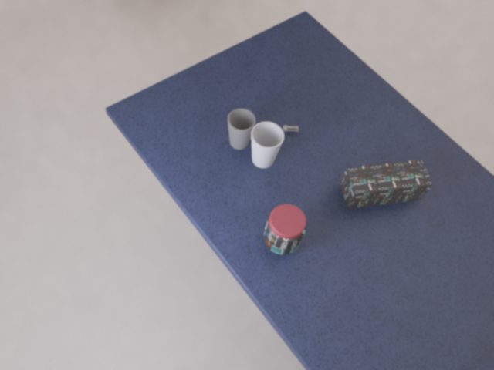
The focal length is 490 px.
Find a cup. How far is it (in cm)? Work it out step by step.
Location: (266, 139)
Endpoints: (267, 122), (267, 166)
Apparent span = 166 - 122 = 44 px
Actual span ≈ 11.1 cm
Distance = focal length * actual span / apparent span = 490 * 11.1 / 44 = 123.6 cm
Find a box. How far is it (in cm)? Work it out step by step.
Location: (385, 183)
Endpoints: (341, 189), (429, 178)
Apparent span = sqrt((429 - 341)^2 + (189 - 178)^2) = 89 px
Actual span ≈ 20.7 cm
Distance = focal length * actual span / apparent span = 490 * 20.7 / 89 = 114.0 cm
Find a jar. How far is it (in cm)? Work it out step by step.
Location: (285, 229)
Endpoints: (277, 252), (293, 205)
Apparent span = sqrt((293 - 277)^2 + (252 - 205)^2) = 50 px
Actual span ≈ 11.5 cm
Distance = focal length * actual span / apparent span = 490 * 11.5 / 50 = 112.7 cm
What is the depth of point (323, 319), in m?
1.04
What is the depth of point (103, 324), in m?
1.72
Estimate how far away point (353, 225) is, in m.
1.17
